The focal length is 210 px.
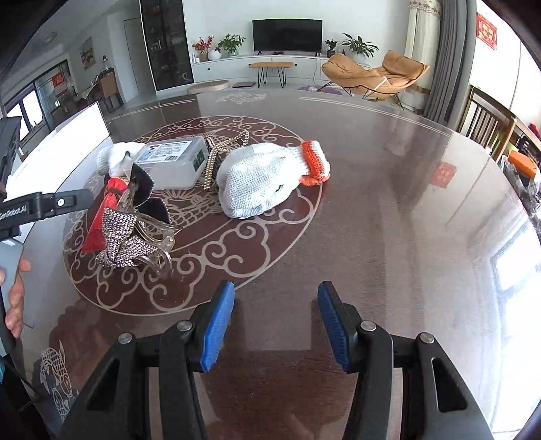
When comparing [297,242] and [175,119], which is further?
[175,119]

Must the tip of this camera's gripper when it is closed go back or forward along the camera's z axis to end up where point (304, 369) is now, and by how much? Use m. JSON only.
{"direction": "back", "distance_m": 0.025}

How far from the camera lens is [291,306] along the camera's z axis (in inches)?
5.09

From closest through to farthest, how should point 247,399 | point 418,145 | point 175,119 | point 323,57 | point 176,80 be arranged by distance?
point 247,399 → point 418,145 → point 175,119 → point 323,57 → point 176,80

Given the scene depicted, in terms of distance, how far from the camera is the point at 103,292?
13.2 cm

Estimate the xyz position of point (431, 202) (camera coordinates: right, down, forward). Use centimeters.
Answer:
(17.7, -3.3, 18.3)

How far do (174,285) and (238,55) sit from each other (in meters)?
3.157

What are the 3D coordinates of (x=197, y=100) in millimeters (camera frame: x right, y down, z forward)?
(-185, -319, 409)

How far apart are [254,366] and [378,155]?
26.4 cm

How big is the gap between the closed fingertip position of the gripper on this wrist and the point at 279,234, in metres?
0.049

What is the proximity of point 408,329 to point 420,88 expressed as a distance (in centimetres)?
272.5

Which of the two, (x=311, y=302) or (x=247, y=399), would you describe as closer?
(x=247, y=399)

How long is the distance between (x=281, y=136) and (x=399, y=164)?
0.527 ft

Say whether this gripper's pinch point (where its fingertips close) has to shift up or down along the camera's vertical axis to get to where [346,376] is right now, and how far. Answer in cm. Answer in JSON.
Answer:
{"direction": "down", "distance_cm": 5.1}

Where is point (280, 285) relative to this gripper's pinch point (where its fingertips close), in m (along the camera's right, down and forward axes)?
(0.003, 0.000, 0.009)

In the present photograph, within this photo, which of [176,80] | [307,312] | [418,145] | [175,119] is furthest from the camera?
[176,80]

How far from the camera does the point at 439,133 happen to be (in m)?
0.309

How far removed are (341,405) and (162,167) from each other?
245 millimetres

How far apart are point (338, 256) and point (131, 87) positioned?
16.608 feet

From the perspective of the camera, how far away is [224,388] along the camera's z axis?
3.83 inches

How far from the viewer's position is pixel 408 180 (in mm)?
205

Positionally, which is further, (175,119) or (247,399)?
(175,119)

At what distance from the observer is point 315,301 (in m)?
0.131

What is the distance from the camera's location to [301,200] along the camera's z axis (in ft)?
0.610

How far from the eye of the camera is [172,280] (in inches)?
5.58

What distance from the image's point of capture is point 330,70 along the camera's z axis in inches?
49.91

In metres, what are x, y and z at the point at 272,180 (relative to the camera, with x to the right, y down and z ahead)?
(-0.001, -0.037, 0.150)
